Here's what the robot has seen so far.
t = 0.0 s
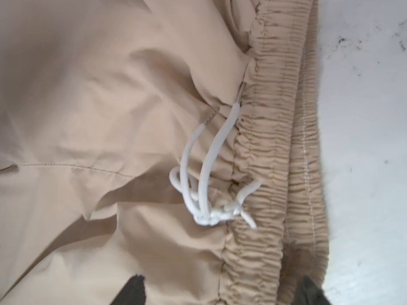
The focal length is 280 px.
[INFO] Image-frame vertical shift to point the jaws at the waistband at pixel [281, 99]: up
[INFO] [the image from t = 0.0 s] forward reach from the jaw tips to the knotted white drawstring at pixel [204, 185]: 3.6 in
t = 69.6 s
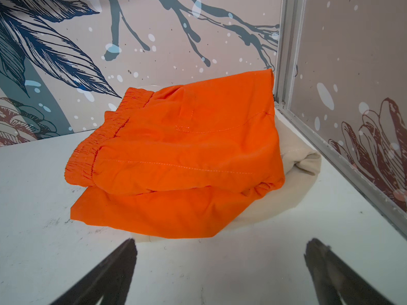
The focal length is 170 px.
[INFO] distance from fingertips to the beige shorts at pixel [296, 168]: 6.5 in
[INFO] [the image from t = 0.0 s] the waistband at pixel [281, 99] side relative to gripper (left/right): right
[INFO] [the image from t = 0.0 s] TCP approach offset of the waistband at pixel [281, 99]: 4.5 in
